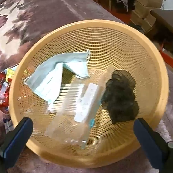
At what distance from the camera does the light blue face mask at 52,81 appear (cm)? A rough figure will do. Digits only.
27
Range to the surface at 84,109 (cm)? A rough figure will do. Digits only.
22
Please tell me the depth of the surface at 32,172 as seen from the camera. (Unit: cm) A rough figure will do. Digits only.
21
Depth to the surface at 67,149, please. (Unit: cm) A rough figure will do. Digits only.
16
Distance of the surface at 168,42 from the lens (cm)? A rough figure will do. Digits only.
87
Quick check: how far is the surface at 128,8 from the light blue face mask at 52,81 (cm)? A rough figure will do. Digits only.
142
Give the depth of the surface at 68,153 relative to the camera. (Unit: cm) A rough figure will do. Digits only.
15
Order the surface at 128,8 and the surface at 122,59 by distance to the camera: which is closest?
surface at 122,59
